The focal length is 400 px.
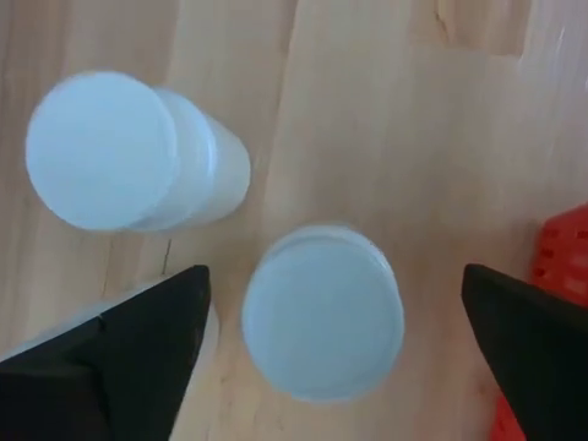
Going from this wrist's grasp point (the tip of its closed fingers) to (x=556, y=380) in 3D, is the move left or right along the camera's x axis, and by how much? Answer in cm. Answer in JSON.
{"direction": "right", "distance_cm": 3.5}

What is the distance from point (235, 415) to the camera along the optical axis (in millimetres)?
160

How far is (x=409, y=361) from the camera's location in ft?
0.500

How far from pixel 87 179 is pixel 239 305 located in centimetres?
8.5

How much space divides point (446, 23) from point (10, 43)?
6.81 inches

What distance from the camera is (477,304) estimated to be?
10.0 centimetres

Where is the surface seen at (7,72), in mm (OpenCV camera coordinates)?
(-116, -60, 164)

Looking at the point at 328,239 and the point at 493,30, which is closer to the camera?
the point at 328,239

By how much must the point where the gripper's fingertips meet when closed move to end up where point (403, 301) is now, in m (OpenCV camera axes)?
(0.027, 0.014, 0.043)

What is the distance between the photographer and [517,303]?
3.29 inches

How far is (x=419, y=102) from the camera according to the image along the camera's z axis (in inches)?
5.86

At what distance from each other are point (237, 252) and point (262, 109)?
0.056 m

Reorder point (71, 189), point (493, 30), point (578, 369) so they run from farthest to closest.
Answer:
point (493, 30) > point (71, 189) > point (578, 369)

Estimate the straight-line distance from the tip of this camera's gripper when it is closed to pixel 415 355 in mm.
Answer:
64

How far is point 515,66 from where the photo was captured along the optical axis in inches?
5.71

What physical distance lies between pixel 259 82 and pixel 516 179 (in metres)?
0.105

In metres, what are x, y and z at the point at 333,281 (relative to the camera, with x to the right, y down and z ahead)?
(0.008, 0.013, 0.084)

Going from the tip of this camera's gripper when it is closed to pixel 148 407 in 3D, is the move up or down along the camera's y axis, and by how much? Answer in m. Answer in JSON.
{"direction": "down", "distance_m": 0.017}

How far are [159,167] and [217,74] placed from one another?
0.082m

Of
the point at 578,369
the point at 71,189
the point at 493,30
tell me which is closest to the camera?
the point at 578,369

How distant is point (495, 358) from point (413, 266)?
6.1 centimetres

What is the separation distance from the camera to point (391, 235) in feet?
0.497

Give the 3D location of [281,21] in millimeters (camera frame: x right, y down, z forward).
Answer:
(-5, -77, 153)

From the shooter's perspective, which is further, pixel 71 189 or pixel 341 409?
pixel 341 409

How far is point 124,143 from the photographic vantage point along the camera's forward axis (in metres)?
0.087

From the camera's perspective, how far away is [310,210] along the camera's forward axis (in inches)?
6.06

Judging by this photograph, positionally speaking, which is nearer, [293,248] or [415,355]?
[293,248]
